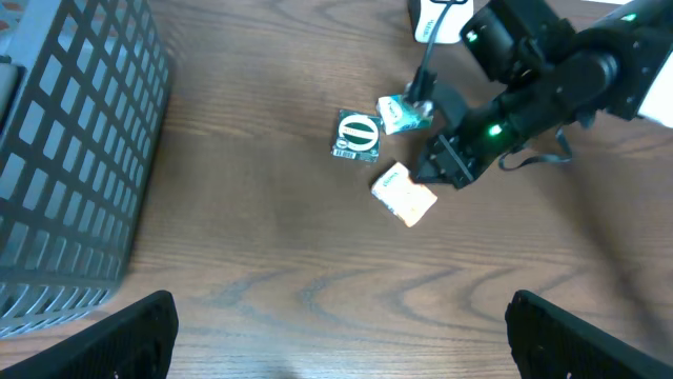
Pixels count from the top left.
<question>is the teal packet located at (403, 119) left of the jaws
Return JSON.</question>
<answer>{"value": false}</answer>
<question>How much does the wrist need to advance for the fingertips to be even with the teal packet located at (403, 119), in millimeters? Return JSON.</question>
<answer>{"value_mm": 415}</answer>
